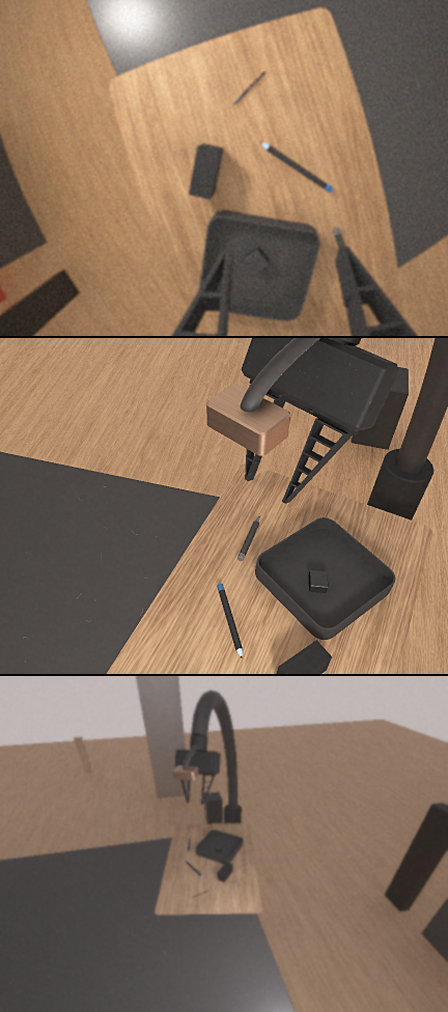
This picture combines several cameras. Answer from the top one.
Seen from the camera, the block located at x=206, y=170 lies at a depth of 0.371 m.
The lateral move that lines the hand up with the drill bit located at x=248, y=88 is 0.025 m left.
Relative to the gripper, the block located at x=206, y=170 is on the left.
